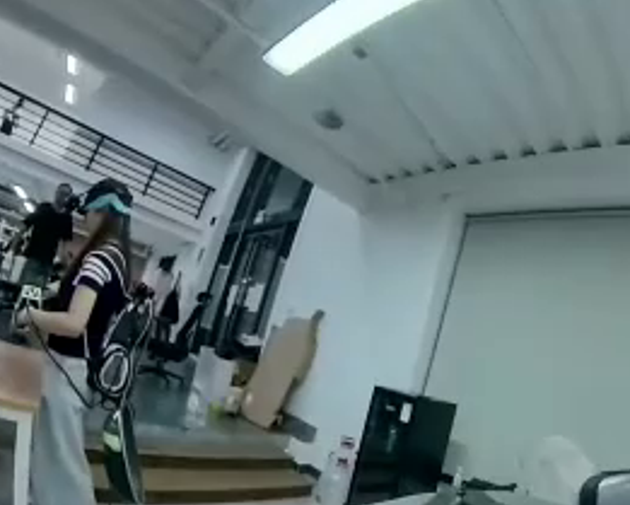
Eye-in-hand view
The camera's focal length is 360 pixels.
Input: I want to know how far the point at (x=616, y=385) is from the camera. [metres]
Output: roughly 1.545 m
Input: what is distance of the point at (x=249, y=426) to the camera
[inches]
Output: roughly 135.6 in
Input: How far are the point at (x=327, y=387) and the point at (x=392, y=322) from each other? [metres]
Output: roughly 0.943 m
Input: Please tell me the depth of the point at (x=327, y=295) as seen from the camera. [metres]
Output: roughly 3.873 m
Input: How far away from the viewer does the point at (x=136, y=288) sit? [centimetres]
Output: roughly 161.4 cm
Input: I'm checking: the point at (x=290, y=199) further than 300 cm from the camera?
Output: yes
